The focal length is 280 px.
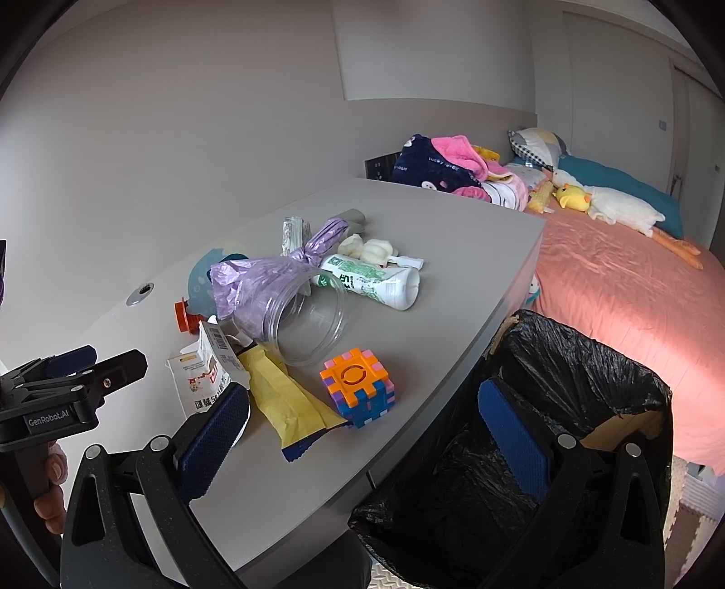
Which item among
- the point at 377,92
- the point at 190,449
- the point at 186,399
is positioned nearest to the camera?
the point at 190,449

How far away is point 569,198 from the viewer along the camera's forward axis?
107.1 centimetres

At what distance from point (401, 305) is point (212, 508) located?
0.24 metres

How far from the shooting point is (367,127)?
0.65 meters

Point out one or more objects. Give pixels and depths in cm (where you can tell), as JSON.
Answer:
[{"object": "plush goose", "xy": [621, 211]}, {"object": "pink cover", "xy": [625, 290]}, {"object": "black-lined trash bin", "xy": [567, 385], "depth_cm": 34.2}]

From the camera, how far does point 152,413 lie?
20.2 cm

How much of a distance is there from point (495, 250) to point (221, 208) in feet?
1.62

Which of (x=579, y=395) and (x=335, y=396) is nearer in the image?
(x=335, y=396)

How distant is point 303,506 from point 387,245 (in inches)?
11.14

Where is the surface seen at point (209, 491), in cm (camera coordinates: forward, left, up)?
(14.9, 11.4, -13.9)

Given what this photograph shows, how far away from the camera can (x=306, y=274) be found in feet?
0.91

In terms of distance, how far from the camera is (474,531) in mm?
269

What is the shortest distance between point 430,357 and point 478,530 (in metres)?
0.29

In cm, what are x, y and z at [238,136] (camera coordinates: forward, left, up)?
(42.9, 24.2, 32.8)

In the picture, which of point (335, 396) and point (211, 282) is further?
point (211, 282)

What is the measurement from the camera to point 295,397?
0.567 ft

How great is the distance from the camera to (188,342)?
10.85 inches

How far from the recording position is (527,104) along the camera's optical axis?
1.58m
